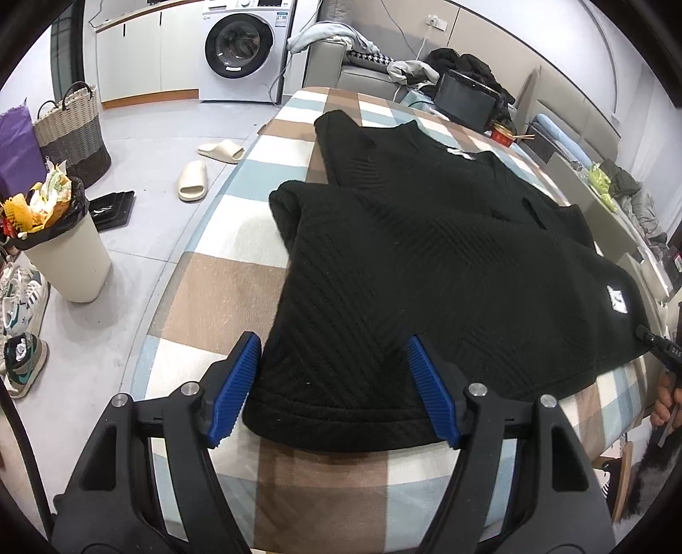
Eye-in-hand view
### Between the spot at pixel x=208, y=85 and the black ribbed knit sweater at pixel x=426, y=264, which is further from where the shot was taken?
spot at pixel x=208, y=85

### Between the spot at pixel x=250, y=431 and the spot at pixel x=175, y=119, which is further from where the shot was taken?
spot at pixel x=175, y=119

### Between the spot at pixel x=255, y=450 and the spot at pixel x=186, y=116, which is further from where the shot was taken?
spot at pixel x=186, y=116

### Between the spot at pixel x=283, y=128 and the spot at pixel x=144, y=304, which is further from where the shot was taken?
spot at pixel x=144, y=304

